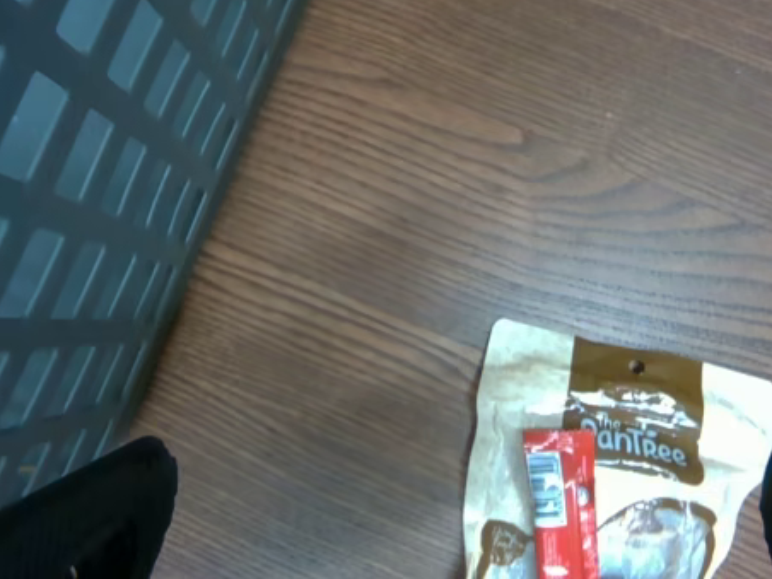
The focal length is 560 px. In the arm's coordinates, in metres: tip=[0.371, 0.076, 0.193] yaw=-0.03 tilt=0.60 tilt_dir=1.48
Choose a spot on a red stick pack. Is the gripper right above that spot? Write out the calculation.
Red stick pack: at (557, 450)
Where the gripper would land: (443, 392)
Offset right in the picture ≈ 0.054 m
Offset up in the picture ≈ -0.024 m
Picture right, in the arm's axes = (cos(yaw), sin(yaw)) = (cos(-0.03), sin(-0.03)) = (1.000, -0.030)
Picture up, in the arm's axes = (-sin(yaw), cos(yaw)) = (0.030, 1.000)
Move = offset right × picture right + offset up × picture up = 0.054 × (1.000, -0.030) + (-0.024) × (0.030, 1.000) = (0.053, -0.026) m
New position = tip + move = (0.371, 0.076) + (0.053, -0.026) = (0.424, 0.050) m
Distance to move = √(0.053² + (-0.026)²) = 0.059 m
Lined up (within 0.02 m)? 0.059 ≥ 0.02, so no
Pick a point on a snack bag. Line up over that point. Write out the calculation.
Snack bag: at (680, 415)
Where the gripper would land: (443, 392)
Offset right in the picture ≈ 0.118 m
Offset up in the picture ≈ -0.010 m
Picture right, in the arm's axes = (cos(yaw), sin(yaw)) = (cos(-0.03), sin(-0.03)) = (1.000, -0.030)
Picture up, in the arm's axes = (-sin(yaw), cos(yaw)) = (0.030, 1.000)
Move = offset right × picture right + offset up × picture up = 0.118 × (1.000, -0.030) + (-0.010) × (0.030, 1.000) = (0.118, -0.014) m
New position = tip + move = (0.371, 0.076) + (0.118, -0.014) = (0.489, 0.062) m
Distance to move = √(0.118² + (-0.014)²) = 0.119 m
Lined up before the move (within 0.02 m)? 0.119 ≥ 0.02, so no
